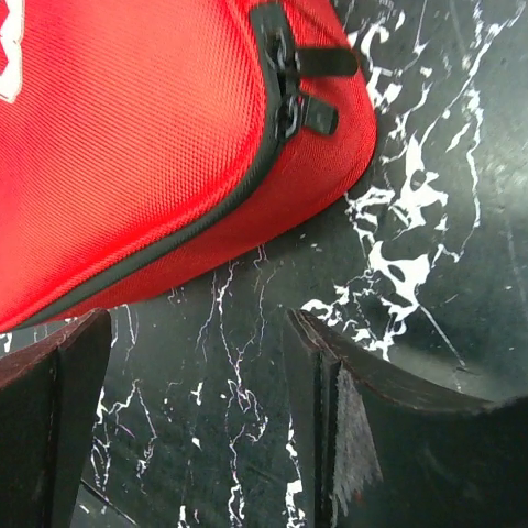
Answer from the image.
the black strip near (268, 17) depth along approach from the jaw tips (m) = 0.055
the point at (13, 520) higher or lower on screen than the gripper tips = lower
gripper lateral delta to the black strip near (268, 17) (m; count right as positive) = 0.023
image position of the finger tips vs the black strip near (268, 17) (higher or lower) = lower
